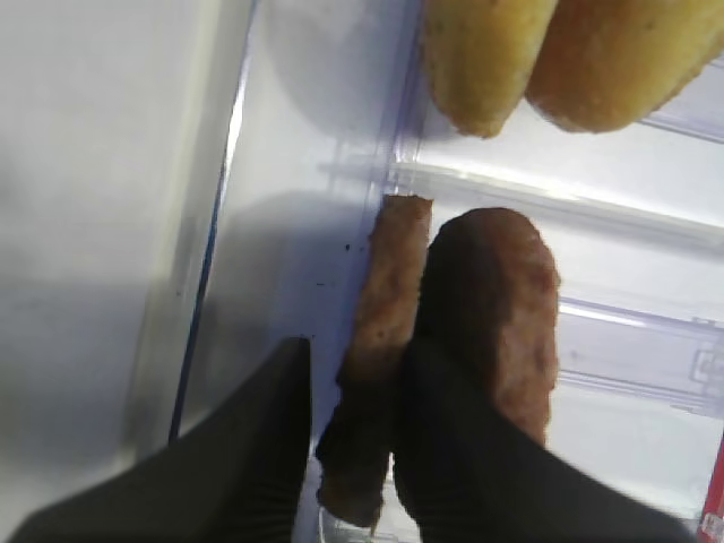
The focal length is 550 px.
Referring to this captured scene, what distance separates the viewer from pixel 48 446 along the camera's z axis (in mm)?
198

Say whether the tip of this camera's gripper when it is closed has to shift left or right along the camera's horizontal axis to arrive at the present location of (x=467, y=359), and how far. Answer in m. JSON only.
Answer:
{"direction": "right", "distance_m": 0.024}

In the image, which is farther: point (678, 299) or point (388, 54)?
point (678, 299)

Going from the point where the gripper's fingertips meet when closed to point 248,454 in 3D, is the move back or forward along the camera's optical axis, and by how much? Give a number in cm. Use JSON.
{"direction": "back", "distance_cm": 5.1}

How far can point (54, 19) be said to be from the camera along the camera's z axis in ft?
0.607

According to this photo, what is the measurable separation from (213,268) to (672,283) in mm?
182

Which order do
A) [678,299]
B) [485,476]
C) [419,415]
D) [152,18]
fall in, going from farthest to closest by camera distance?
[678,299], [152,18], [419,415], [485,476]

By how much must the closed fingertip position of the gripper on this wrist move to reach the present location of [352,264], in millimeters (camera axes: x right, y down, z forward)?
(-4, -21, 86)

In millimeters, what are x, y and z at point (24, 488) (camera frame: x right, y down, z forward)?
(-121, 83, 198)

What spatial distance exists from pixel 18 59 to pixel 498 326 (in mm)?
177

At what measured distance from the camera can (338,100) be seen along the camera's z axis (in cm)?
20.1

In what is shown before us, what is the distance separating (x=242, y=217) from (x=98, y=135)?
0.180 feet

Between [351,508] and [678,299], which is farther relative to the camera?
[678,299]

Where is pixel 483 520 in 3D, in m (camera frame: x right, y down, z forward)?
(0.012, 0.027, 0.057)

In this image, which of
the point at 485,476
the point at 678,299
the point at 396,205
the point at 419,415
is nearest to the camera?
the point at 485,476

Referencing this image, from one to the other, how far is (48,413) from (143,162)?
0.311 ft

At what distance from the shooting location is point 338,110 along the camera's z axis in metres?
0.202

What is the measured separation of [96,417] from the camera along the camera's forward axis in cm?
19.9

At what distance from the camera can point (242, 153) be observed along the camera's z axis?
199 mm

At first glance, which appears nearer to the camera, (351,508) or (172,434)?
(351,508)

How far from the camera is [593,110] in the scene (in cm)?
14.3

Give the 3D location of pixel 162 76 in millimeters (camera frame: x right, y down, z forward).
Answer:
(-70, -61, 191)

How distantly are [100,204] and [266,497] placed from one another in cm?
15.3

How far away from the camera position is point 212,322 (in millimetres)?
204

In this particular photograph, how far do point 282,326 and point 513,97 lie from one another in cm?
12.0

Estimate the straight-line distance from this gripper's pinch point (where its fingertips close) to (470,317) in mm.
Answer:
28

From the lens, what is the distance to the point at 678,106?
21.9 cm
